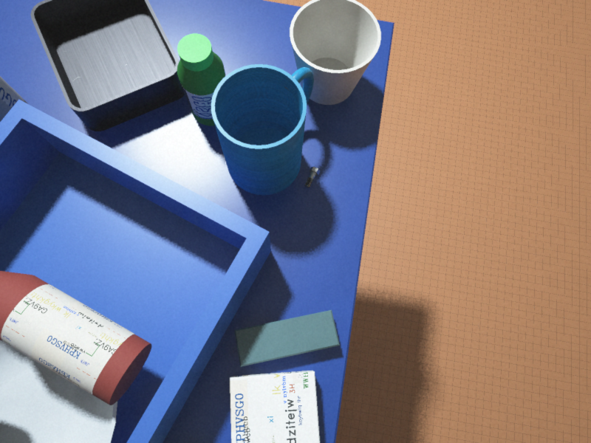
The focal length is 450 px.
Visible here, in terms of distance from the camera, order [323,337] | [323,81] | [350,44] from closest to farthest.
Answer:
1. [323,337]
2. [323,81]
3. [350,44]

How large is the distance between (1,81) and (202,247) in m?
0.250

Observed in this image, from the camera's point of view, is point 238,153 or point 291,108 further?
point 291,108

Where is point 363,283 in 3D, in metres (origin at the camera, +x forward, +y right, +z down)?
(1.083, 0.166, 0.150)

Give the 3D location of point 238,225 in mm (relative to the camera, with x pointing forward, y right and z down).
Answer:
(378, -49, 3)

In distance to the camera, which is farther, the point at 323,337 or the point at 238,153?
the point at 323,337

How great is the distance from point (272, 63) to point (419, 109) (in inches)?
31.84

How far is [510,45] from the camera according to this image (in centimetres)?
128.8

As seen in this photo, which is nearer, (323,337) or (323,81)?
(323,337)

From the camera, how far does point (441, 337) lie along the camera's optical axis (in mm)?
1053

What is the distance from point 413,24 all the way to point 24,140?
117.5 centimetres

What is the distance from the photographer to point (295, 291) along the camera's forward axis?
43.9 centimetres

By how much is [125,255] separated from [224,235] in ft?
0.348

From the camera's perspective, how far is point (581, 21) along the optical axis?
1319 millimetres

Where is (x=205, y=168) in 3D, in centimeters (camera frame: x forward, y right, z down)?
(47.2, -9.5, -5.6)

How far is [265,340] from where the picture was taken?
408mm

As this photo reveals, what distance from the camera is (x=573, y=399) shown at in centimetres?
102.4

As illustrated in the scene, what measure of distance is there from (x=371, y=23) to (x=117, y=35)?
11.36 inches

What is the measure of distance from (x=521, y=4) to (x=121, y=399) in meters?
1.485

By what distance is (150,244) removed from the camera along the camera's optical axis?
444 mm

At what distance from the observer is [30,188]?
454 millimetres

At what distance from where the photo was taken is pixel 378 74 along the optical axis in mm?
511

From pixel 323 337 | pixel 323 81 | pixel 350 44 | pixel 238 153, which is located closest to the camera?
pixel 238 153
